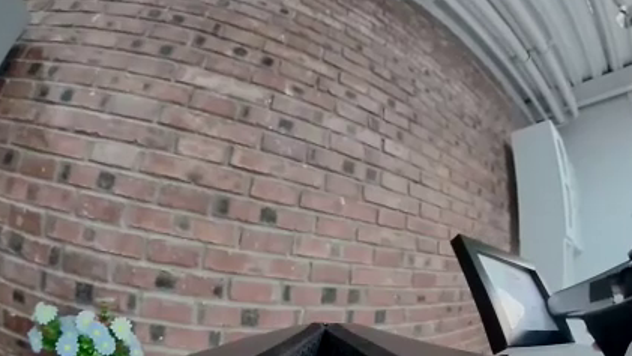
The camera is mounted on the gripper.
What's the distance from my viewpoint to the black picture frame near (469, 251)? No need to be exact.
18 cm
